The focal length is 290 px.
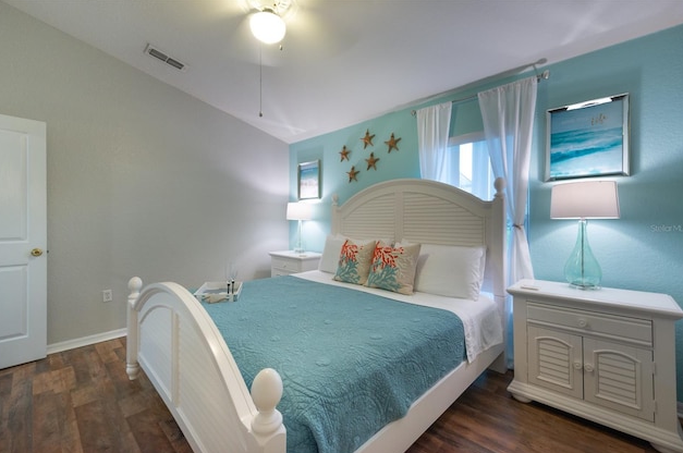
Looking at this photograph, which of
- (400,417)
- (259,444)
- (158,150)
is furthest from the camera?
(158,150)

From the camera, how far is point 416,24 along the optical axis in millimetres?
2015

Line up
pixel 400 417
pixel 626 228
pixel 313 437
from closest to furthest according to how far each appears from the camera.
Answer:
pixel 313 437 < pixel 400 417 < pixel 626 228

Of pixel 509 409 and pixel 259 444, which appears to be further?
pixel 509 409

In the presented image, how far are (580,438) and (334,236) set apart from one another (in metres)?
2.49

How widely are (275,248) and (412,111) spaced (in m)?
2.74

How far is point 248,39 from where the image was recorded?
8.11 feet

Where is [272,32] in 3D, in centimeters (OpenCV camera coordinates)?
(-47, -134, 201)

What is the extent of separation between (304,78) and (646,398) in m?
3.37

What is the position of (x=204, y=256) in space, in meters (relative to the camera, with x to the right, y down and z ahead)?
(-1.73, 0.38, 3.67)

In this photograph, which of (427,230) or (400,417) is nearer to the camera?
(400,417)

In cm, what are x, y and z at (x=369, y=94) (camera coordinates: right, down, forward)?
(29, -134, 295)

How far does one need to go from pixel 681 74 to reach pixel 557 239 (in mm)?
1185

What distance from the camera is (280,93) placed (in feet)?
10.5

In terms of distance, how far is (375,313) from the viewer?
174cm

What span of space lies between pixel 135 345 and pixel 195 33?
8.27 feet

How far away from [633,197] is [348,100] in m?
2.50

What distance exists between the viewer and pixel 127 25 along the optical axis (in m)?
2.54

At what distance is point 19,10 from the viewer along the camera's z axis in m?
2.53

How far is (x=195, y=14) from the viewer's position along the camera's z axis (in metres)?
2.27

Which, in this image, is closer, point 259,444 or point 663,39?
point 259,444

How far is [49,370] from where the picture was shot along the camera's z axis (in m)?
2.33

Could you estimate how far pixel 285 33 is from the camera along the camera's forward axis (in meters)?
2.32
